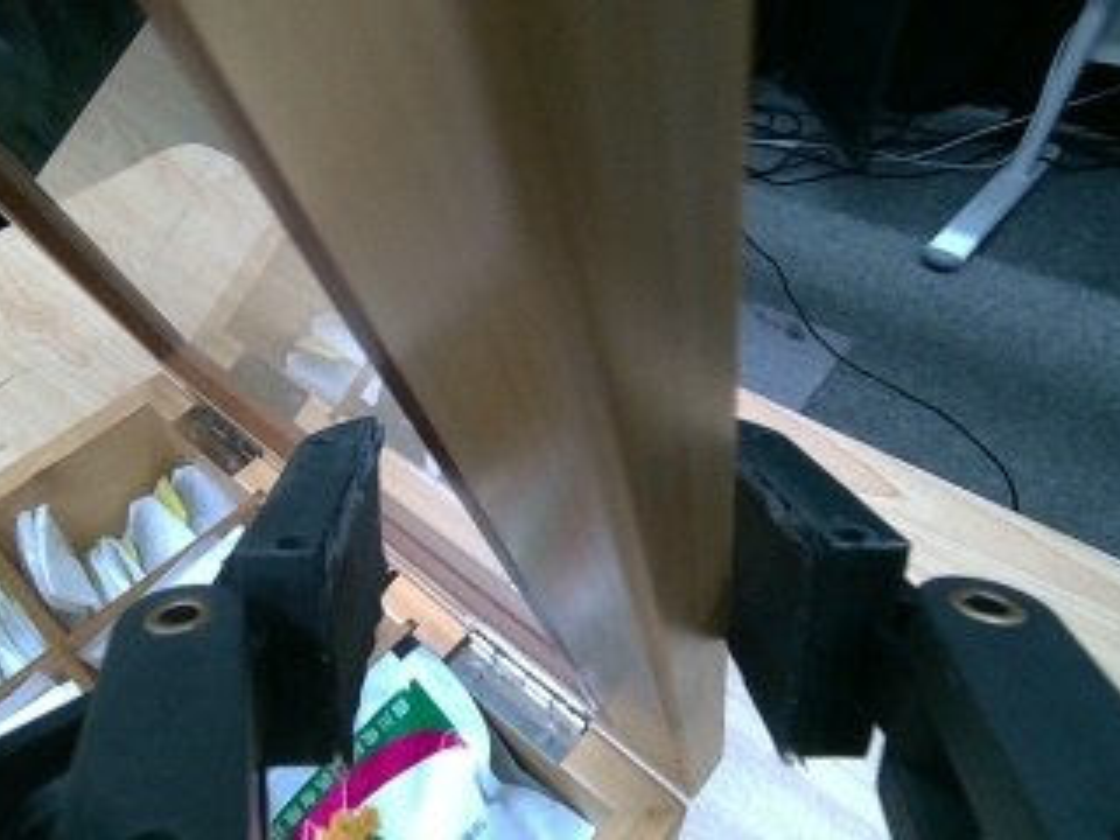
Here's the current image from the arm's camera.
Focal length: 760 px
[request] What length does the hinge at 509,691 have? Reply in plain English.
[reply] Around 3.7 cm, longest side.
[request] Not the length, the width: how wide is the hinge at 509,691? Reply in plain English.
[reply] 1.4 cm wide.
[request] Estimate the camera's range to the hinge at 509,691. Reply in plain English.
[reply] Estimated at 19.2 cm.
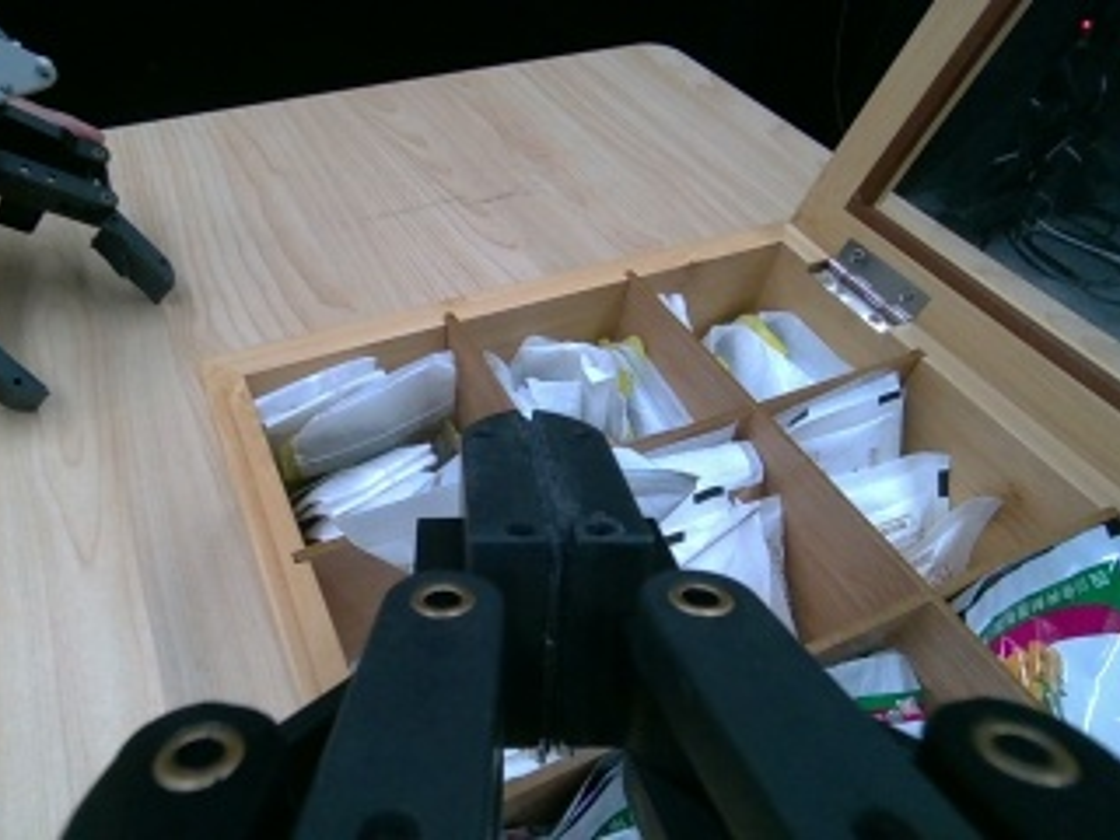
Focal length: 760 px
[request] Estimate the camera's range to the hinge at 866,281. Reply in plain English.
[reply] Estimated at 27.3 cm.
